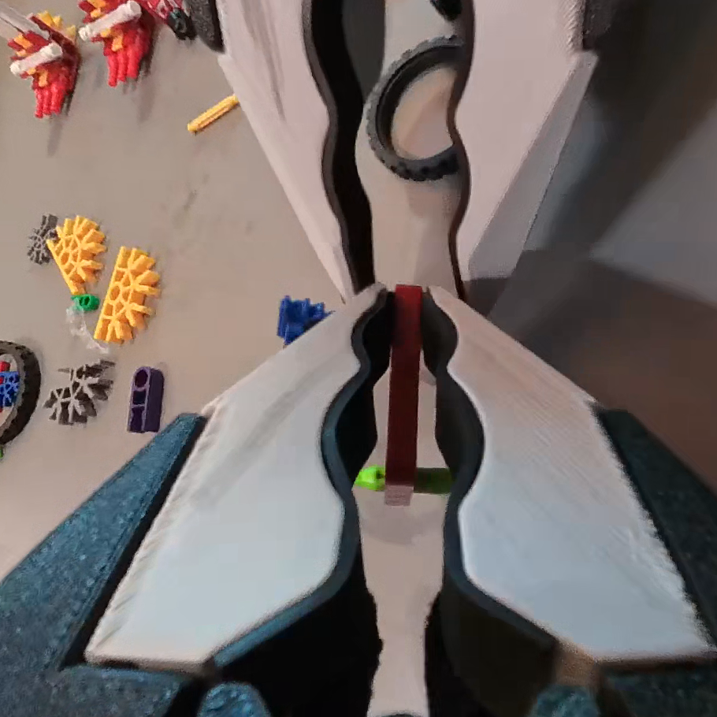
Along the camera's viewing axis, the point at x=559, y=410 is 3.7 in out.
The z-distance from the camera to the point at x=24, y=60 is 12.3 in.
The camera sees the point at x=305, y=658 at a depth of 2.8 in.
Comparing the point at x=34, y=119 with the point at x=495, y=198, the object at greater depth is the point at x=34, y=119.
